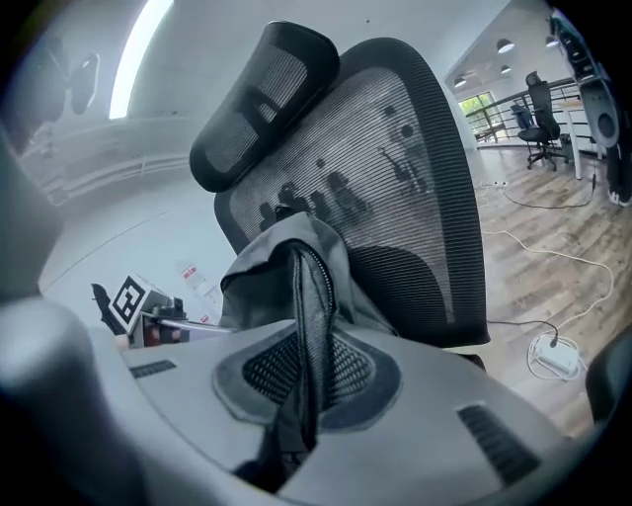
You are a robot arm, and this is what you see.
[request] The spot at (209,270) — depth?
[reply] 2.014 m
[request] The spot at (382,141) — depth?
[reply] 0.155 m
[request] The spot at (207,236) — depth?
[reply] 2.169 m
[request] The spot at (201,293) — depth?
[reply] 1.800 m
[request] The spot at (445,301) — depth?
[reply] 0.175 m
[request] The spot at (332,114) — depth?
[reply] 0.165 m
